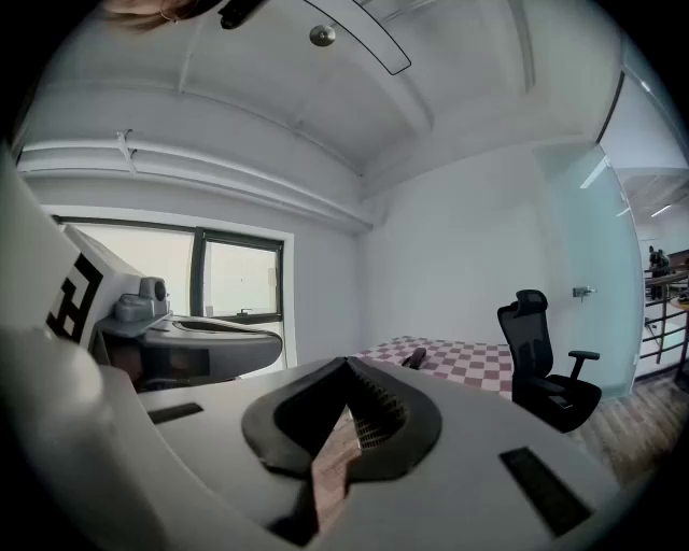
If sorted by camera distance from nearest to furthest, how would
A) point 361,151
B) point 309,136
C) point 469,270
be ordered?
point 469,270
point 309,136
point 361,151

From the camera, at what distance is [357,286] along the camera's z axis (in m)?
2.358

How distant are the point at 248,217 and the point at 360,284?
164.4 cm

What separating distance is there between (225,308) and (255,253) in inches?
26.44

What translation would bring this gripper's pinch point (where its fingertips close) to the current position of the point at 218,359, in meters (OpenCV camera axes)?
(-0.080, 0.004, -0.020)

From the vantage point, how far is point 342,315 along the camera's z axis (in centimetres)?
208.9

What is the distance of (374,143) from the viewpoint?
2094 mm

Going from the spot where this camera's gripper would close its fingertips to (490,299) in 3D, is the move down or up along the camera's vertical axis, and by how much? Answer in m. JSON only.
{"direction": "down", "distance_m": 0.166}

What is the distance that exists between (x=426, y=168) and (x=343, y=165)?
129.0 centimetres

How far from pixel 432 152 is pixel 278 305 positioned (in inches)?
105.16

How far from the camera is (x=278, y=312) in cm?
176.0

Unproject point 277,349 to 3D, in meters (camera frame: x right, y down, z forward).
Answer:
(-0.059, 0.062, 0.126)

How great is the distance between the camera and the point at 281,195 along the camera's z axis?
4.317 ft

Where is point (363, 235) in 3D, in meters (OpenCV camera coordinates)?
(0.252, -0.601, 2.342)

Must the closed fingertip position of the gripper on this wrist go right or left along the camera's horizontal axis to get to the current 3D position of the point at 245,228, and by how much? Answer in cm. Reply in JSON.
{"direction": "left", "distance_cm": 98.0}

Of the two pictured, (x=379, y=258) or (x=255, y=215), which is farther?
(x=379, y=258)

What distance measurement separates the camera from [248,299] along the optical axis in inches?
62.22

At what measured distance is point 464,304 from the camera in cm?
137.2

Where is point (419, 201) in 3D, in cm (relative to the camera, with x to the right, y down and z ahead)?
(86.4, -87.8, 173.2)

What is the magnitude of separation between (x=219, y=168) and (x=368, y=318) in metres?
2.297

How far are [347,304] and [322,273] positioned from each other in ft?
1.830

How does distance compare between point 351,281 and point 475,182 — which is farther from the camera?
point 351,281

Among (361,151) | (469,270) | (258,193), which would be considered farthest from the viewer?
(361,151)

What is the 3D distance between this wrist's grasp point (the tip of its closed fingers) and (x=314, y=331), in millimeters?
1776

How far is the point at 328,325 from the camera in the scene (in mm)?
1907

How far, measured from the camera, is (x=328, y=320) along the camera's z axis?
1.914 m
